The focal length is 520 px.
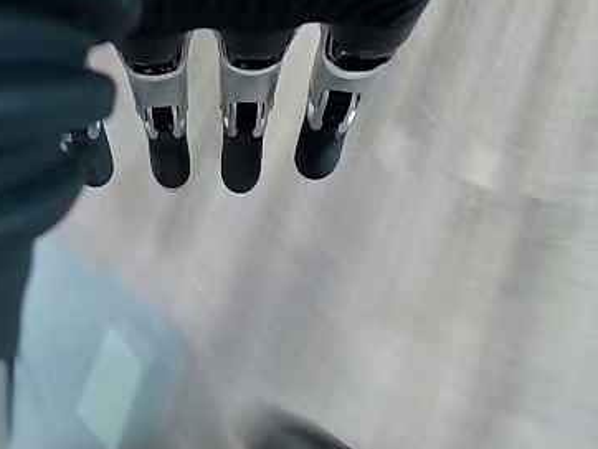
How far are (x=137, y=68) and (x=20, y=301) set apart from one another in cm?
9.7

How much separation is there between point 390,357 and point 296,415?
131 mm

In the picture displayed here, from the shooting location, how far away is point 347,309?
658 mm

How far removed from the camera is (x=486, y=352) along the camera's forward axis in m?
0.636

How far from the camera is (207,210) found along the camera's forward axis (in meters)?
0.716

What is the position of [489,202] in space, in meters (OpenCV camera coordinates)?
(0.231, -0.024, 0.718)

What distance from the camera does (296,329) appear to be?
0.648m

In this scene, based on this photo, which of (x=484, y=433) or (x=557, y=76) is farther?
(x=557, y=76)

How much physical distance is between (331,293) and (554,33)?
1.541 ft

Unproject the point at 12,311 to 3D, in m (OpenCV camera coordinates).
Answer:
(-0.039, 0.011, 0.065)

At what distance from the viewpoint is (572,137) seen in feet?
2.466

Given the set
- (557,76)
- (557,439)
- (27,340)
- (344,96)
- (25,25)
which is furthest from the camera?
(557,76)

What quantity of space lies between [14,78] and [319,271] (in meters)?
0.640

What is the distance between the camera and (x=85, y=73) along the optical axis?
56mm

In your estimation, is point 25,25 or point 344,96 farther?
point 344,96

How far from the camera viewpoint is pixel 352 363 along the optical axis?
62.9cm

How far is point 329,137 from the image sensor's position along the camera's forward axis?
0.622 ft

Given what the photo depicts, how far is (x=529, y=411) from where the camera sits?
1.990ft

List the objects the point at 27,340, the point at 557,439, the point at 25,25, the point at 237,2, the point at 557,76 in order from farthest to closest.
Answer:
the point at 557,76 > the point at 557,439 > the point at 27,340 > the point at 237,2 > the point at 25,25

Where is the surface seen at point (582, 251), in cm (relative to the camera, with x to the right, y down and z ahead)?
(32.5, 3.7, 68.7)

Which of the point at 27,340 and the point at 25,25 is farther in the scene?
the point at 27,340

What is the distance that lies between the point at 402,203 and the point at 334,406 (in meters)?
0.276

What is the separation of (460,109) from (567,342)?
327 millimetres
